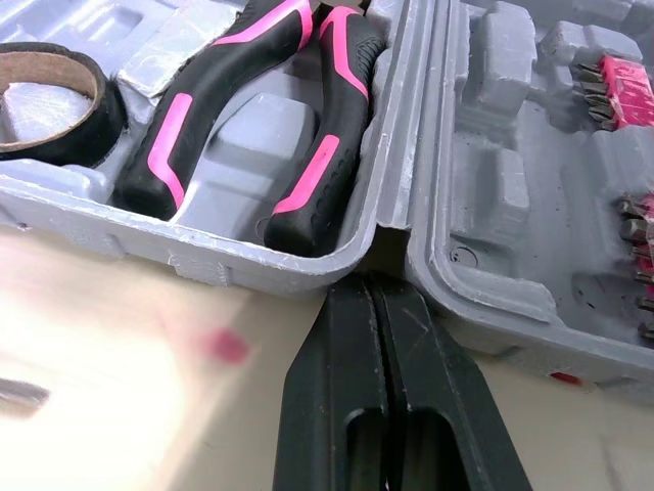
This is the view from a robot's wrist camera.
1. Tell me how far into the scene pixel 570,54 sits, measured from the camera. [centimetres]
16.1 cm
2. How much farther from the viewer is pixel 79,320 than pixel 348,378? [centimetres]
3.7 cm
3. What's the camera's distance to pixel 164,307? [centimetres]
9.8 cm
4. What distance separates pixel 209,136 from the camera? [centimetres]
11.4 cm
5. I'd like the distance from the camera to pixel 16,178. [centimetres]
8.6 cm
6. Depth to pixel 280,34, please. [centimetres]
12.7 cm
